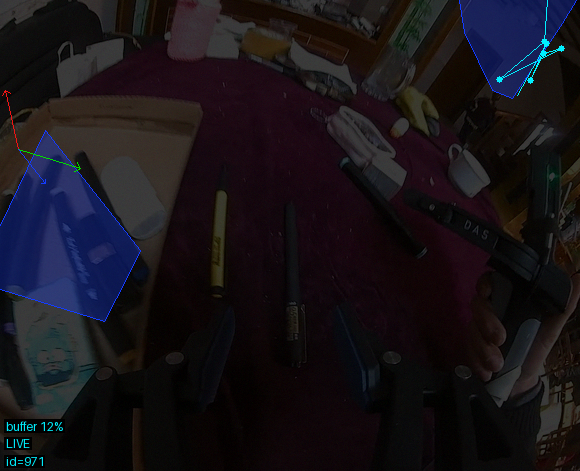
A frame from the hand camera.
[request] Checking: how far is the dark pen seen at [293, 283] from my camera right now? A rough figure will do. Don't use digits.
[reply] One hundred seventy-nine millimetres.
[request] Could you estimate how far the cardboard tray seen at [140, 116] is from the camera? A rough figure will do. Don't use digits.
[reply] Two hundred four millimetres.
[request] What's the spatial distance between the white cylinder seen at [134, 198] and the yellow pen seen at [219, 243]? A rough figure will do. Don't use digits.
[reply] Seventy millimetres.
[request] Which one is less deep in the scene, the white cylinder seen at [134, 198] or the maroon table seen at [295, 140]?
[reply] The white cylinder.
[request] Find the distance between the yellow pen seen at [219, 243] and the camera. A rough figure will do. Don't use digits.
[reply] One hundred seventy-nine millimetres.
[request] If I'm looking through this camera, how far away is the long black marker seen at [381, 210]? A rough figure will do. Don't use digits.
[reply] Two hundred seventy millimetres.
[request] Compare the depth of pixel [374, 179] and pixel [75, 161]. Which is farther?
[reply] Pixel [374, 179].
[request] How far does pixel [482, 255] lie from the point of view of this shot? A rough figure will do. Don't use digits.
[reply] Three hundred thirty-eight millimetres.
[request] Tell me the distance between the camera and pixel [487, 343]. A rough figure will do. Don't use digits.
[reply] One hundred forty-two millimetres.
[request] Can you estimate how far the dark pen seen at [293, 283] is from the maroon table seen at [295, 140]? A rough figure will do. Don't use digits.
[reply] One hundred ninety-one millimetres.
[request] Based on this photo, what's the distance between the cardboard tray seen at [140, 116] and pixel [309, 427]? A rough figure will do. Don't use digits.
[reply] Three hundred eleven millimetres.
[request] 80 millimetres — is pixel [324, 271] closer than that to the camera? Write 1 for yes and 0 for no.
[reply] 0
